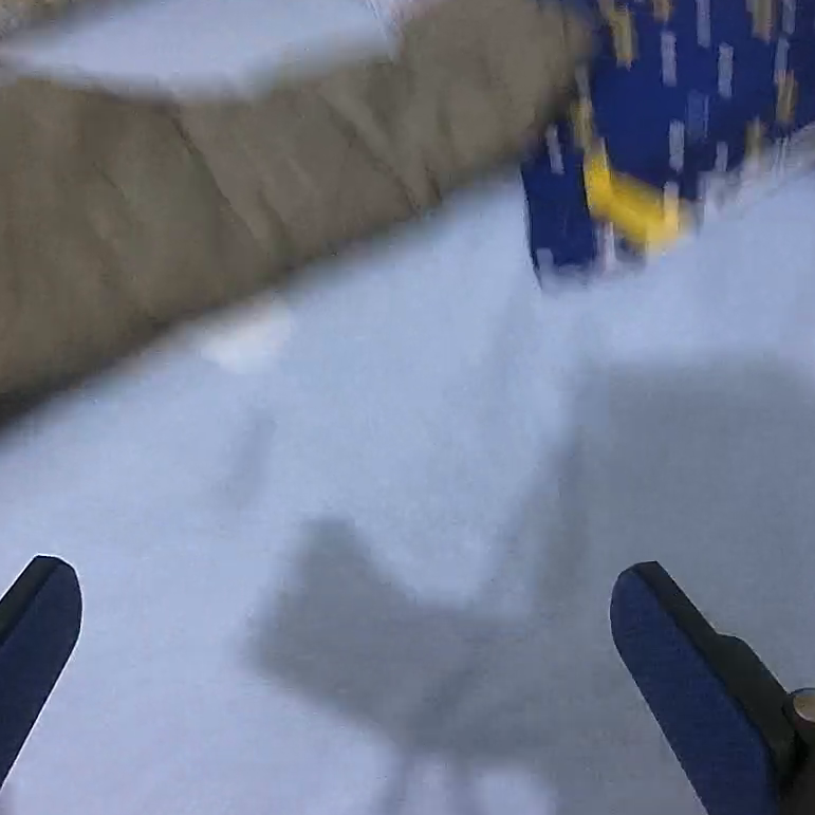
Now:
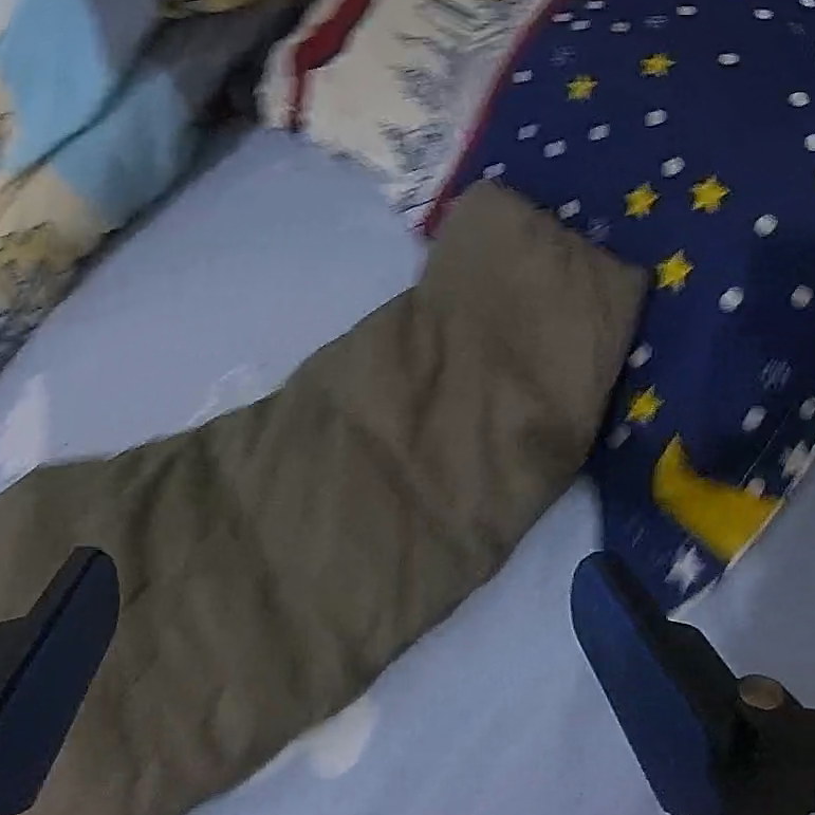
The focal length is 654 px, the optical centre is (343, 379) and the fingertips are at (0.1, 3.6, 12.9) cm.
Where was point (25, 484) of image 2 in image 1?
out of view
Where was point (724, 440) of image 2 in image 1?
[649, 159]
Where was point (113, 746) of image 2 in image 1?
out of view
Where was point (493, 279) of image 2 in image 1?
[471, 19]
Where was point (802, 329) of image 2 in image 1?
[724, 104]
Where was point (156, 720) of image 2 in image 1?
[60, 265]
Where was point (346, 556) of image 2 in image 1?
[290, 172]
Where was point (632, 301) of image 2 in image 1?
[587, 46]
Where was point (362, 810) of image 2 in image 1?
[255, 408]
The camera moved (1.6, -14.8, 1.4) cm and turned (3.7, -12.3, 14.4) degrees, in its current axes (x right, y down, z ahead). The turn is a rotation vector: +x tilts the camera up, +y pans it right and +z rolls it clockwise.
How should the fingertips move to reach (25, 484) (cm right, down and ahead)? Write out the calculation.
Same point in image 1: out of view, so can't triangulate
Estimated depth: about 30.1 cm
Right of the camera: about -16.2 cm
Down from the camera: about 5.3 cm
Offset = (right, down, depth) - fingertips = (-16.2, 5.3, 30.1) - (0.1, 3.6, 12.9) = (-16.3, 1.7, 17.2) cm
Between the fingers? no
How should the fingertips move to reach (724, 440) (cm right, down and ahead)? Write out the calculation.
Same point in image 1: (649, 159)
Lens distortion: too large to triangulate
Estimated depth: about 22.7 cm
Right of the camera: about 15.1 cm
Down from the camera: about 2.4 cm
Offset = (right, down, depth) - fingertips = (15.1, 2.4, 22.7) - (0.1, 3.6, 12.9) = (15.0, -1.2, 9.8) cm
Between the fingers? no
